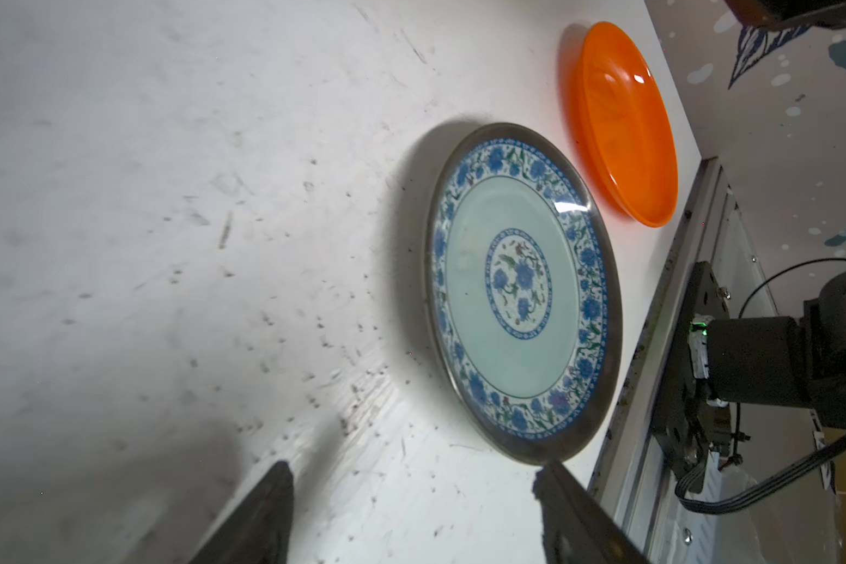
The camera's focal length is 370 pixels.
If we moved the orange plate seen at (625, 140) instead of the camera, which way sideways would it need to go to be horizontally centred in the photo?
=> Left.
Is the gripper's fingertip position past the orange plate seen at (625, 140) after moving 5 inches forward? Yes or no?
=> No.
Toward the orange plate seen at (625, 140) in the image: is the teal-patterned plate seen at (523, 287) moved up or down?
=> Up.
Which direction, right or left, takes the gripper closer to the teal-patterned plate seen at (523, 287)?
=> Right.
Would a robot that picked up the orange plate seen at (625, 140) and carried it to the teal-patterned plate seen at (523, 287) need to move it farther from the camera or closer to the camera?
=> Closer.
